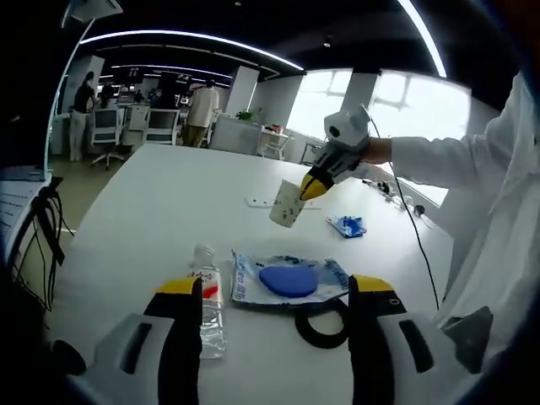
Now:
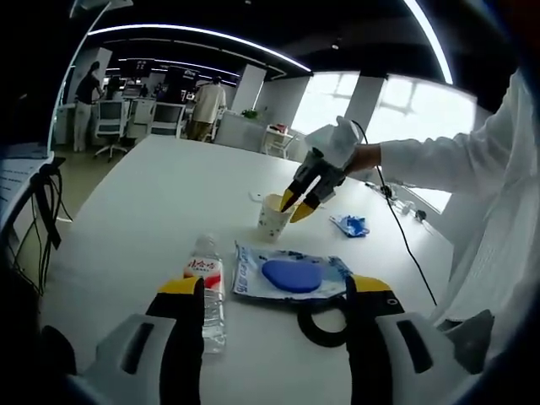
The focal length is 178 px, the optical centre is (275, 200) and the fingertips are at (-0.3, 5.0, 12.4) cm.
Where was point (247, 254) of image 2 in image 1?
[244, 262]
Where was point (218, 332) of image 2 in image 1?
[218, 339]
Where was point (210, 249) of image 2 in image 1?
[207, 259]
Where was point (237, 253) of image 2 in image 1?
[234, 261]
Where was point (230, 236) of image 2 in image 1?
[227, 245]
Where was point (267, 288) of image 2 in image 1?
[264, 295]
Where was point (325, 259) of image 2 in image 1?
[321, 262]
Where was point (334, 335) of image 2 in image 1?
[331, 337]
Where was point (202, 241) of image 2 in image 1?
[200, 252]
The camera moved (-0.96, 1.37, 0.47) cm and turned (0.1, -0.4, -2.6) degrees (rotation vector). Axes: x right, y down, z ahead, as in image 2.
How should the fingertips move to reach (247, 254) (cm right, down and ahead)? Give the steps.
Match in image 1: (244, 262)
Lens distortion: small
With the camera's turn undone = (244, 262) rotated by (-0.1, 0.4, 2.6) degrees = (242, 261)
Disparity in y = 261 - 254 = 7 px, too small to triangulate
Depth by eye ≈ 29.0 cm
Right of the camera ≈ -4.6 cm
Down from the camera ≈ 9.2 cm
From the fingertips = (right, down, depth) - fingertips = (-4.6, 9.2, 29.0) - (-0.3, 5.0, 12.4) = (-4.3, 4.2, 16.6) cm
Between the fingers? no
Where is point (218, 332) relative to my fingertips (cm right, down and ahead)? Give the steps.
Match in image 1: (218, 339)
Lens distortion: too large to triangulate
Depth by eye ≈ 14.2 cm
Right of the camera ≈ -6.0 cm
Down from the camera ≈ 13.9 cm
From the fingertips = (right, down, depth) - fingertips = (-6.0, 13.9, 14.2) - (-0.3, 5.0, 12.4) = (-5.7, 8.9, 1.8) cm
Between the fingers? no
